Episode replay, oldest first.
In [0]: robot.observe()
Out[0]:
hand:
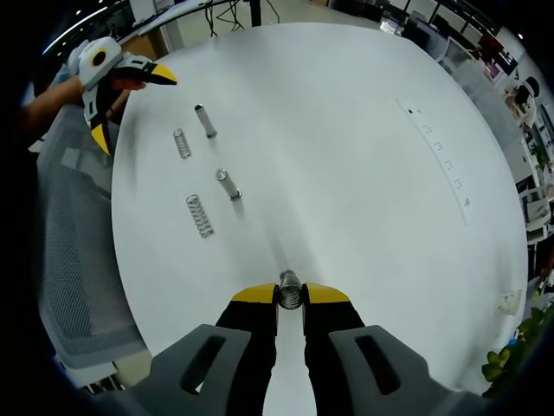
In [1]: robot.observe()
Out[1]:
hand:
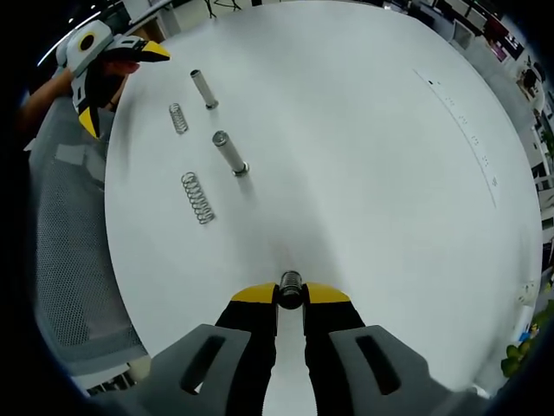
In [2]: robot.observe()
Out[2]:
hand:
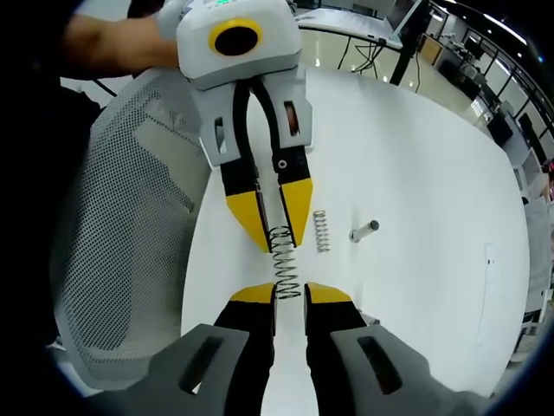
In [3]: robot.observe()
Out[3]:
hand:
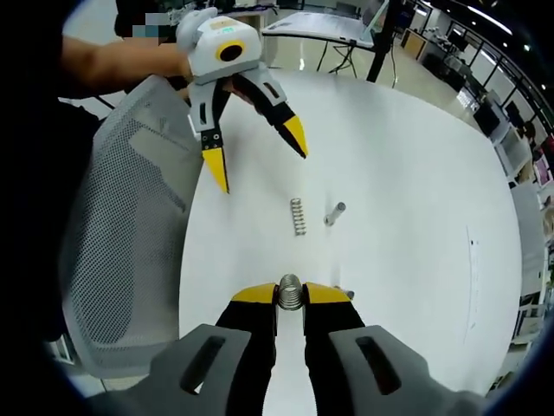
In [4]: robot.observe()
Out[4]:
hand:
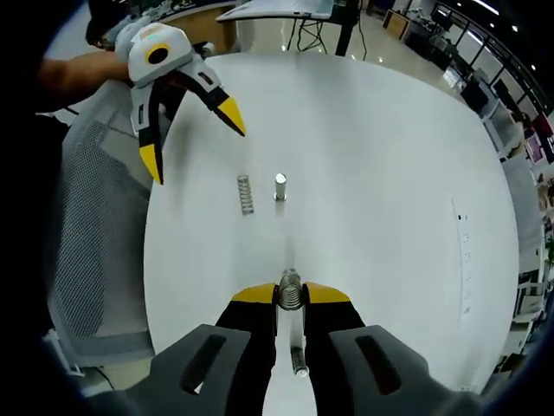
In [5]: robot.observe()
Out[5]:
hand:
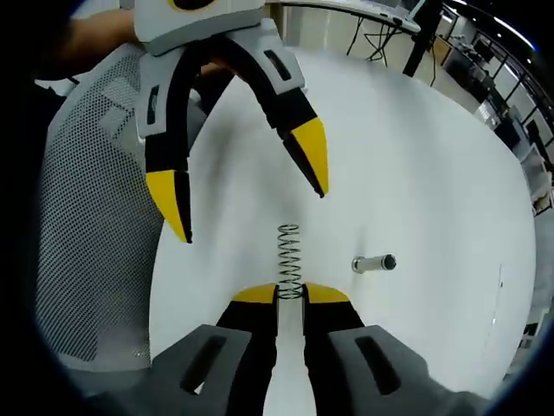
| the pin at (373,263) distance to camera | 12.3 cm |
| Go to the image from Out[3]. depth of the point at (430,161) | 32.2 cm |
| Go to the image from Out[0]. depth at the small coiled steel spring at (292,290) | 11.2 cm |
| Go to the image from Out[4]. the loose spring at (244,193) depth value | 24.5 cm |
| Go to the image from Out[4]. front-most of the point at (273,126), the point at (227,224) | The point at (227,224) |
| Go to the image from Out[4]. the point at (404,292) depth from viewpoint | 20.9 cm |
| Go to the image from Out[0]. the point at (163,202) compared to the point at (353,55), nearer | The point at (163,202) |
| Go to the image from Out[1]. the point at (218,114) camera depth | 18.8 cm |
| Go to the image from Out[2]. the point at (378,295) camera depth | 19.4 cm |
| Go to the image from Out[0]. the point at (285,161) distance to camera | 22.6 cm |
